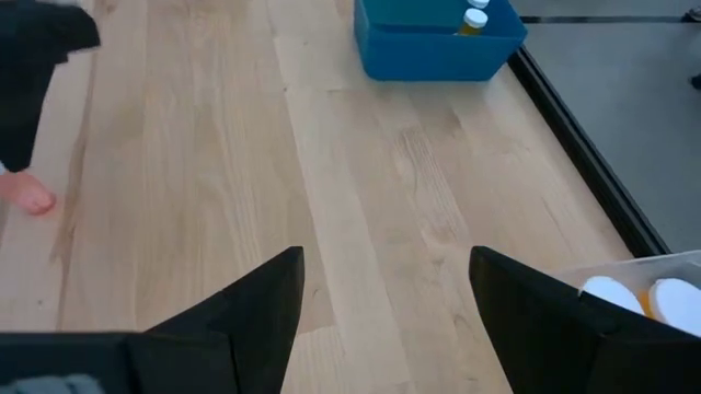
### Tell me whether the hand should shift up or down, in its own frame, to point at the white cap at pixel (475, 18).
Up

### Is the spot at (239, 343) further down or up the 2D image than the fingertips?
Down

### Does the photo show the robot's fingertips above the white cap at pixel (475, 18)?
No

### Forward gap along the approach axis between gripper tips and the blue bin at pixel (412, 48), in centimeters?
Around 31.3 centimeters

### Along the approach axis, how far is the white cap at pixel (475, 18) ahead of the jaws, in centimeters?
Around 35.0 centimeters

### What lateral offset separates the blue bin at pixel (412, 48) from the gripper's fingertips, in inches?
Right 2.1 inches

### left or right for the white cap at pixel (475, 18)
Right

